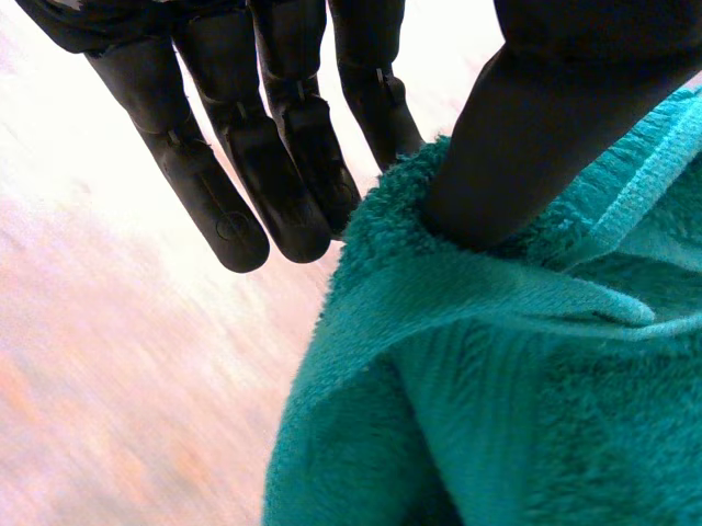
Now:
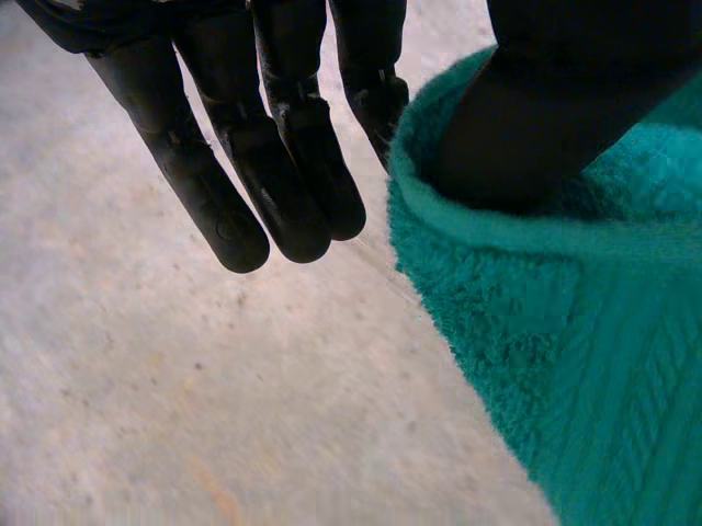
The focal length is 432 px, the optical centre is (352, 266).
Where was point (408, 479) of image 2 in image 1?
[221, 390]
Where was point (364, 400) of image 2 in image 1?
[195, 310]
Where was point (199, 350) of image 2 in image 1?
[18, 225]
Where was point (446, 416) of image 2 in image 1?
[273, 339]
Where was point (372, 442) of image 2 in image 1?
[193, 351]
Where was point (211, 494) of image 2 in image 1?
out of view
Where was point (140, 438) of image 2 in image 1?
out of view
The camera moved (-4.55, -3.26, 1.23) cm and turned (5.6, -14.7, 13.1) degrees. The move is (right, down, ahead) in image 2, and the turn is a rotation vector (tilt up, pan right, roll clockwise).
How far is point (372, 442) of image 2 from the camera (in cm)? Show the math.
In image 1: (193, 351)
Lens distortion: small
With the camera's turn undone = (193, 351) rotated by (-5.6, 14.7, -13.1) degrees = (334, 411)
Shift in x = 334 - 372 = -38 px
Pixels from centre = 334 - 352 = -18 px
Depth = (focal length × move right - pixels from centre × move ahead) / shift = (432 × (-4.55) - (-18) × 1.23) / (-38) = (-1965.6 - (-22.14)) / (-38) = -1943.46 / (-38) = 51.1 cm
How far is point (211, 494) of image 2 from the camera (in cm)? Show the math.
In image 1: out of view, so can't triangulate
Depth ≈ 50.2 cm
